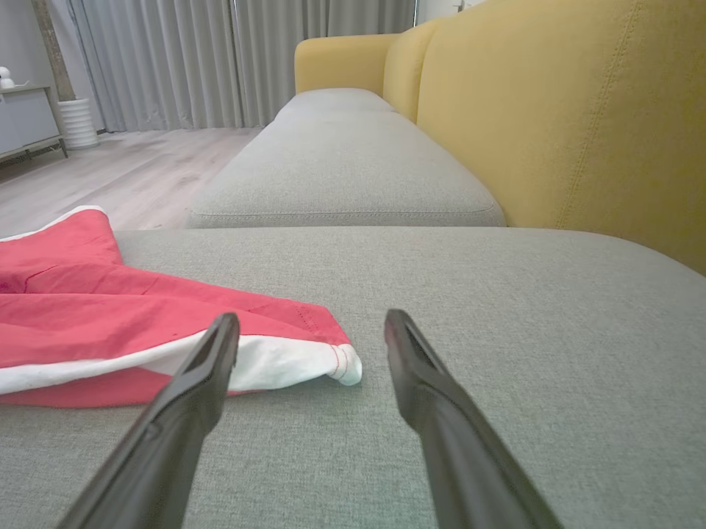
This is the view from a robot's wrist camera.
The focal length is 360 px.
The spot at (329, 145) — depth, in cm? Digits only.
86.1
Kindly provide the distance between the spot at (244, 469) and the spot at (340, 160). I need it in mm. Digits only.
651
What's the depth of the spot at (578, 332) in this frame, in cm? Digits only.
26.2
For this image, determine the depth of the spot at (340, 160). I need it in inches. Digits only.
29.0
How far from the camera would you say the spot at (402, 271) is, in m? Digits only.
0.323
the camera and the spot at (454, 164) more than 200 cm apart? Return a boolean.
false
